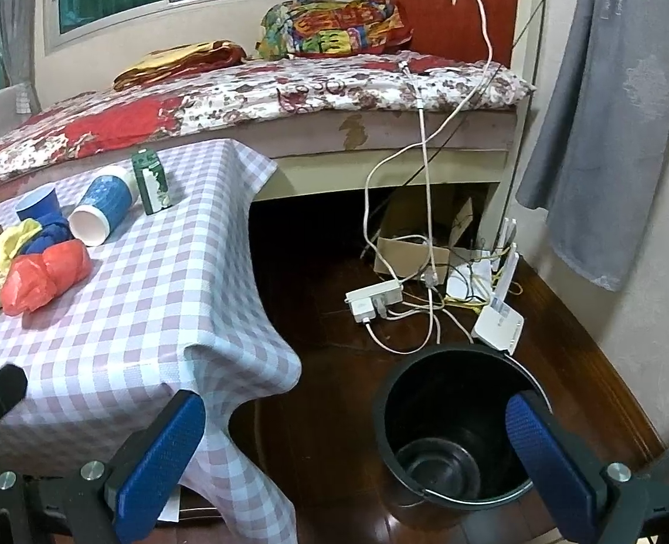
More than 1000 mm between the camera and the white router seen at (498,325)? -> no
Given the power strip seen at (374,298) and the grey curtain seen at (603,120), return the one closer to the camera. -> the grey curtain
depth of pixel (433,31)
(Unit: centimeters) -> 106.2 cm
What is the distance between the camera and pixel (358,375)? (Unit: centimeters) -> 73.7 cm
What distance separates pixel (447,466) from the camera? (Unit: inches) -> 21.6 in
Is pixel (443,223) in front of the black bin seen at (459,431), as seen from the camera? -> no
